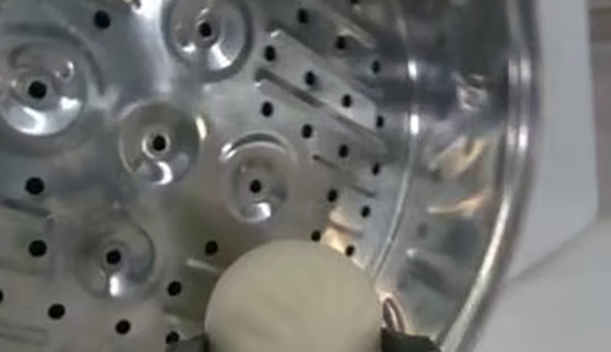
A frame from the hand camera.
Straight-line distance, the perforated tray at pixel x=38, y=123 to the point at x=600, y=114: 1.054 m.
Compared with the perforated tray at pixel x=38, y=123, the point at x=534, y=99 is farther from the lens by 0.048 m.
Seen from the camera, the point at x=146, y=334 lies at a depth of 0.229 m.
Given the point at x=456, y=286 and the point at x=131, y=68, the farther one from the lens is the point at x=456, y=286.
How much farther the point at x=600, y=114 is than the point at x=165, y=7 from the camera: 0.811 m.
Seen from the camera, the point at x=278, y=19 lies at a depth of 0.252 m.
